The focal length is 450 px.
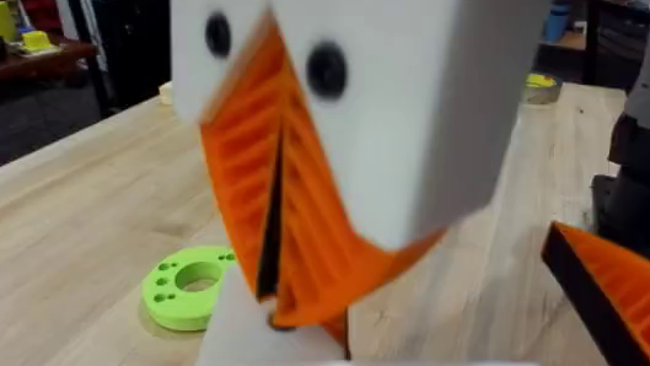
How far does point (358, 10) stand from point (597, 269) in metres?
0.10

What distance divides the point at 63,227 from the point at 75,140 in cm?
22.4

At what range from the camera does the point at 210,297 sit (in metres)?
0.36

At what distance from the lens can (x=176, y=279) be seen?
379mm

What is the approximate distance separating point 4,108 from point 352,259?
11.897 ft

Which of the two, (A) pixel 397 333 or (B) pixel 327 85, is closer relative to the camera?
(B) pixel 327 85

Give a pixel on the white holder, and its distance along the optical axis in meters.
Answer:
(224, 360), 0.117 meters

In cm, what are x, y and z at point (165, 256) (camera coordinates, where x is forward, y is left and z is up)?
(43.4, 15.4, -7.1)

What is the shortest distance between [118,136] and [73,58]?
3.173ft

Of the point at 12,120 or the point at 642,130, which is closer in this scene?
the point at 642,130

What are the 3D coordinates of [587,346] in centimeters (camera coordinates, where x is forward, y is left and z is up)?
(33.5, -20.4, -12.7)

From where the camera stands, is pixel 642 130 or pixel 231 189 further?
pixel 642 130

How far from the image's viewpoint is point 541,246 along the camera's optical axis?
17.36 inches

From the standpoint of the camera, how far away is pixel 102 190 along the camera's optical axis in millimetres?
537

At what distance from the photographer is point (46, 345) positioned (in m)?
0.34

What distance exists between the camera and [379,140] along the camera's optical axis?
8.7 cm

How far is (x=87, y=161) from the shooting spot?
598 mm

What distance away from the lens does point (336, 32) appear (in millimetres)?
90
